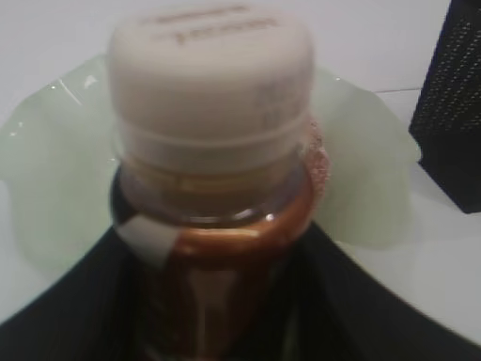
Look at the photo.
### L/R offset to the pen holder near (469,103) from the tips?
right by 5.8 in

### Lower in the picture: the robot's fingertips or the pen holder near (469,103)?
the robot's fingertips

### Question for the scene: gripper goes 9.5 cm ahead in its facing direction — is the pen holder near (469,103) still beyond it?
yes

